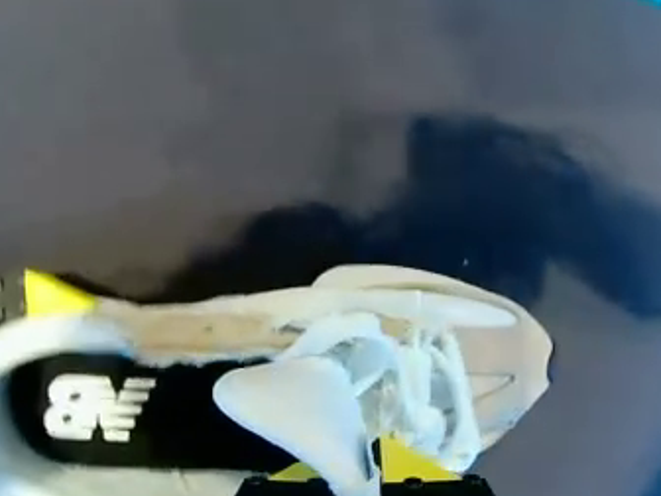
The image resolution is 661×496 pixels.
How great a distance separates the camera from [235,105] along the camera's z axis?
0.22m

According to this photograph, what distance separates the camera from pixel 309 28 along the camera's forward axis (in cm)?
22.8

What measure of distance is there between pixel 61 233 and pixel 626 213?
0.39m

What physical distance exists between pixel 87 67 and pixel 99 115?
0.118ft

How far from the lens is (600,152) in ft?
0.86

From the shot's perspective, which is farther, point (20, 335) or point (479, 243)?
point (479, 243)

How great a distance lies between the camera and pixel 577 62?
0.864 ft

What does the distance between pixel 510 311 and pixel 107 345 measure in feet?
0.58

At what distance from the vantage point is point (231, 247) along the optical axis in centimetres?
21.4

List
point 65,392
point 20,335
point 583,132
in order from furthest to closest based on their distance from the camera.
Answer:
point 583,132
point 65,392
point 20,335

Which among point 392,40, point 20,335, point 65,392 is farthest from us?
point 392,40

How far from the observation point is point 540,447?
0.24 m

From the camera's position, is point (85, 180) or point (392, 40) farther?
point (392, 40)

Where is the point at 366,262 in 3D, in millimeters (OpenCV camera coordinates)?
(20, 8, 225)

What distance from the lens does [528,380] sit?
167 millimetres

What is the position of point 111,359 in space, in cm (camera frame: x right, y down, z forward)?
(-9.9, 4.7, 16.1)

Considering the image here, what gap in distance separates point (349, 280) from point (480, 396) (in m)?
0.08

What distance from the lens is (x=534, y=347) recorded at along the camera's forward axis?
0.561 ft

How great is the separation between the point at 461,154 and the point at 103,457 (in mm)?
256

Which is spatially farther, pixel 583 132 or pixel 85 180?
pixel 583 132

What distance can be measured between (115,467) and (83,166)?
0.16m

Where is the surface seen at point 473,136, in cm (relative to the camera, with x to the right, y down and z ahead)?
(8.7, -7.1, 24.1)

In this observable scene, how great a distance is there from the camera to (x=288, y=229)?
219 millimetres
